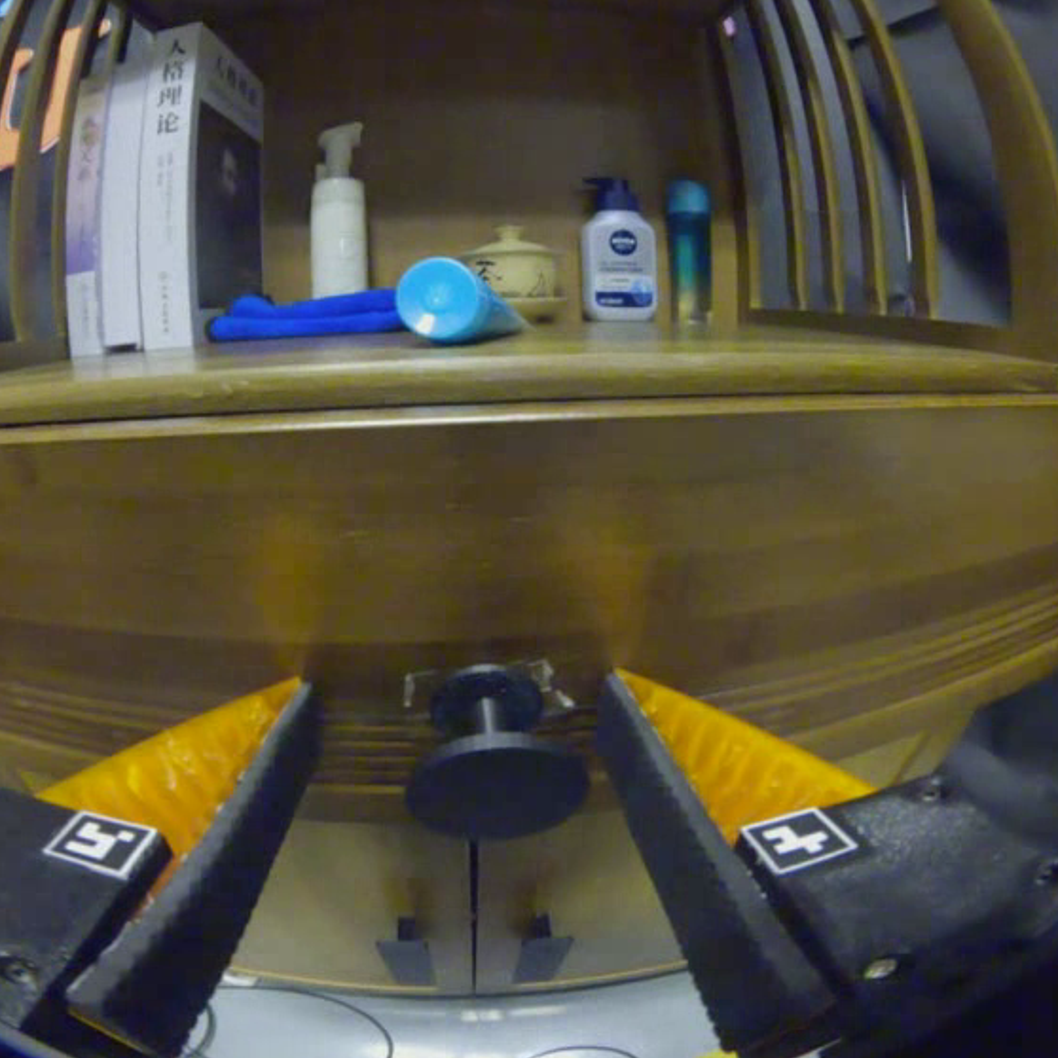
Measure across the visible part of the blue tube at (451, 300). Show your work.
Physical span ~ 3.5 cm
Edges: (397, 300), (501, 300)
Apparent span = 501 - 397 = 104 px
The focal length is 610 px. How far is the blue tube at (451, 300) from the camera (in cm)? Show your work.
Depth = focal length * physical span / apparent span = 610 * 3.5 / 104 = 20.5 cm
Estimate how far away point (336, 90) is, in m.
0.441
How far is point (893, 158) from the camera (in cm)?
26.4
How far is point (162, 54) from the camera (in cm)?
28.7
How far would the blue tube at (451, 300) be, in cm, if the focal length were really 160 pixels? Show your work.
Depth = focal length * physical span / apparent span = 160 * 3.5 / 104 = 5.4 cm
